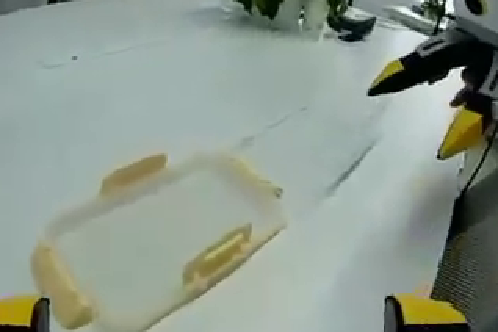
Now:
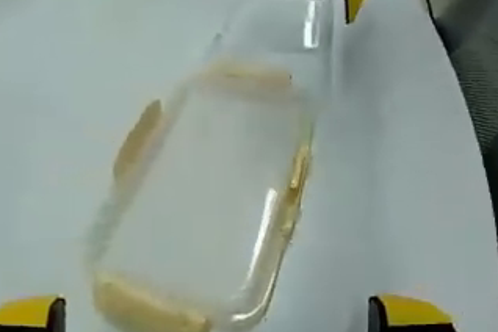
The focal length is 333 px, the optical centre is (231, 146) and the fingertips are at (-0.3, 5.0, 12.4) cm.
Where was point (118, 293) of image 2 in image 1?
[47, 257]
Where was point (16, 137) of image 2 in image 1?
[62, 128]
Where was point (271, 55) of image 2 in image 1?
[281, 168]
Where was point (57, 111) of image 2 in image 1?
[101, 128]
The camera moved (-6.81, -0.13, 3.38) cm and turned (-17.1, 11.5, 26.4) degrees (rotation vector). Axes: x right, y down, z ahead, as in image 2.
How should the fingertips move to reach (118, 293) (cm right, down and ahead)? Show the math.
In image 1: (47, 257)
Lens distortion: too large to triangulate
Depth by eye ≈ 16.3 cm
Right of the camera ≈ -6.3 cm
Down from the camera ≈ 8.1 cm
Offset = (right, down, depth) - fingertips = (-6.3, 8.1, 16.3) - (-0.3, 5.0, 12.4) = (-6.0, 3.1, 3.9) cm
Between the fingers? no
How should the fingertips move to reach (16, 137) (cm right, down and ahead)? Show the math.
In image 1: (62, 128)
Lens distortion: too large to triangulate
Depth by eye ≈ 25.4 cm
Right of the camera ≈ -19.4 cm
Down from the camera ≈ -0.9 cm
Offset = (right, down, depth) - fingertips = (-19.4, -0.9, 25.4) - (-0.3, 5.0, 12.4) = (-19.1, -5.9, 13.0) cm
Between the fingers? no
